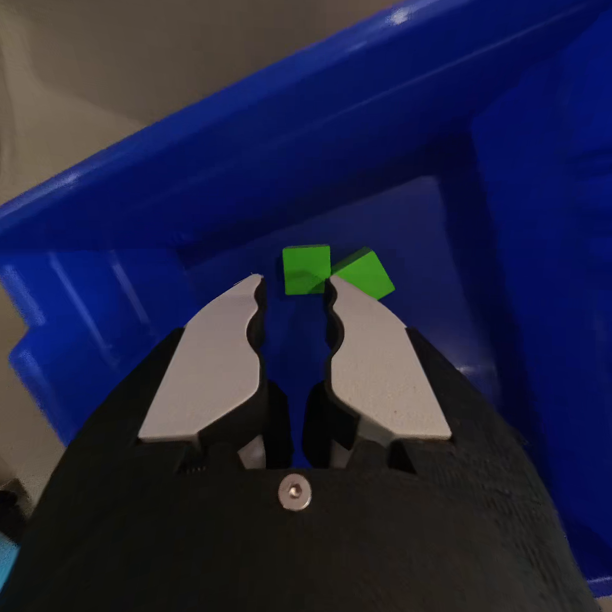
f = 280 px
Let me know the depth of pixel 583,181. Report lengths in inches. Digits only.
4.4
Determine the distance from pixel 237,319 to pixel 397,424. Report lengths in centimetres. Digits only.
5.9
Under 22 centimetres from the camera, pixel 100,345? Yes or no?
Yes.
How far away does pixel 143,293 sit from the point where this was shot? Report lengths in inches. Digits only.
5.4
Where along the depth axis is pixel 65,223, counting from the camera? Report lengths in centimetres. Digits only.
8.4
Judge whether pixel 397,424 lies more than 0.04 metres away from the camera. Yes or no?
Yes.
